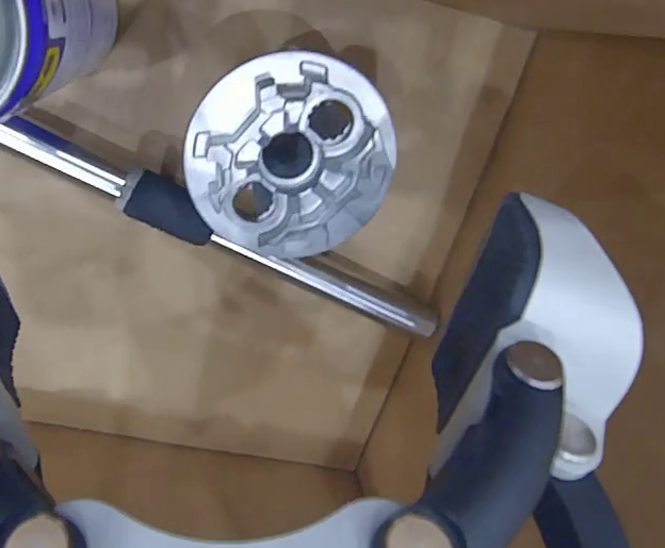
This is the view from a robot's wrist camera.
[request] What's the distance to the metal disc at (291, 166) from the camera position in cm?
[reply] 14.3 centimetres
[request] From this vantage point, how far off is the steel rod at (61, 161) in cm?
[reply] 16.5 centimetres
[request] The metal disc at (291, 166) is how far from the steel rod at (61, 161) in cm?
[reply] 8.6 centimetres
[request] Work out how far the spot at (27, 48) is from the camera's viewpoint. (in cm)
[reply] 8.1 centimetres
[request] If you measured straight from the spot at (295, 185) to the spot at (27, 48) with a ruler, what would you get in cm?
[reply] 7.8 centimetres
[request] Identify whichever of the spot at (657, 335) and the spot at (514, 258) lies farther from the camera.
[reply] The spot at (657, 335)
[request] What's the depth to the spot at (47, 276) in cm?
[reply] 19.8 centimetres
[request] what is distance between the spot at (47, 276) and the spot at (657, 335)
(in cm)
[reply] 20.2 centimetres
